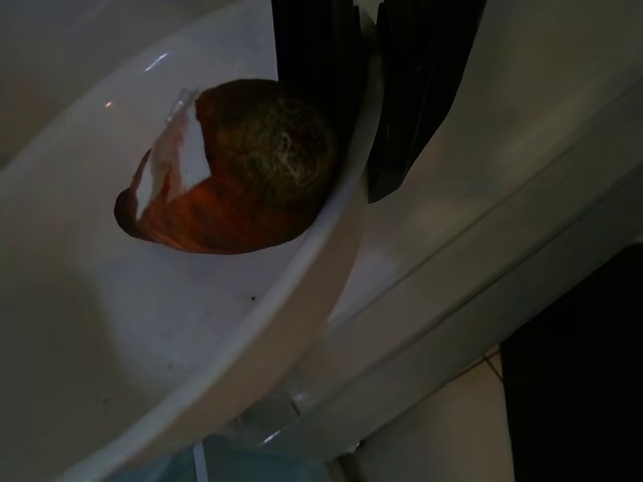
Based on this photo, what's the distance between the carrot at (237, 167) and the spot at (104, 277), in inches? 4.5 in.
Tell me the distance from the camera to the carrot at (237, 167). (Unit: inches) 2.3 in.
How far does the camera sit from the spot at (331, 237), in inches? 2.5 in.
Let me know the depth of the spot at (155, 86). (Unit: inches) 5.9 in.
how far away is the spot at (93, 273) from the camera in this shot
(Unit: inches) 5.8 in.
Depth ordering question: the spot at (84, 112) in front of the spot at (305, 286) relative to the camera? No.
